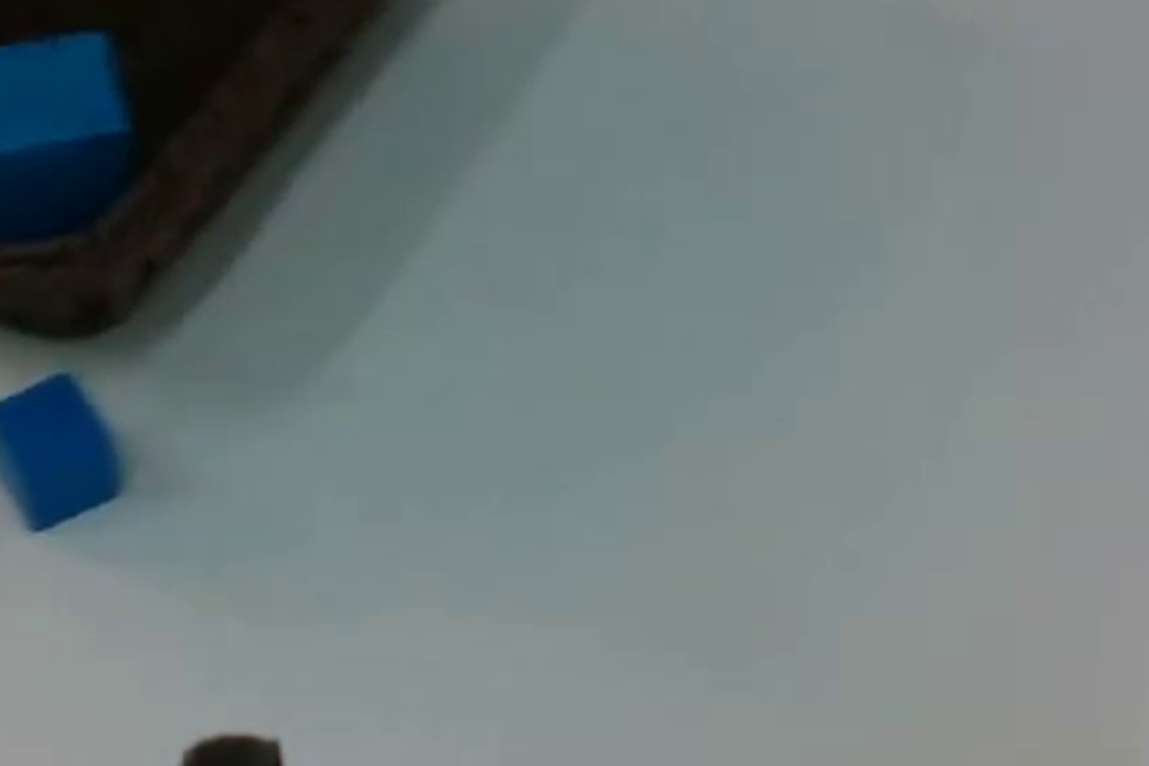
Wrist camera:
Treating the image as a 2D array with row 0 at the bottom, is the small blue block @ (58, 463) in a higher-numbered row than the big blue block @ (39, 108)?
No

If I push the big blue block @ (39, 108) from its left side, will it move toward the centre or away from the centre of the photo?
Toward the centre

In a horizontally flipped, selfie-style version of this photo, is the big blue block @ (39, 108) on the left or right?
Right

